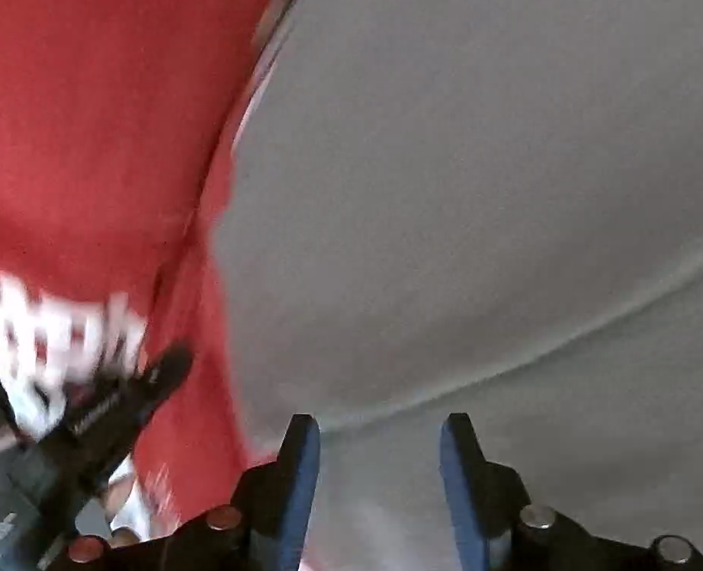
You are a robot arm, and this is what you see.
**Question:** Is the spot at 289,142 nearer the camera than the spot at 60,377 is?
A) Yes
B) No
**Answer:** A) Yes

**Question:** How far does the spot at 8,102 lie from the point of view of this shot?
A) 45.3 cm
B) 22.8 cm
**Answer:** B) 22.8 cm

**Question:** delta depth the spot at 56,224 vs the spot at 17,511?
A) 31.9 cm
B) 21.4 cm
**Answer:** B) 21.4 cm

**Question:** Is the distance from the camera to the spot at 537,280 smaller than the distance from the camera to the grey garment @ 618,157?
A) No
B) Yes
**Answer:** A) No

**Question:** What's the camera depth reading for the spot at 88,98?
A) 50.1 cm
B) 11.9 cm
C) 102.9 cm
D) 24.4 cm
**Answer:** D) 24.4 cm

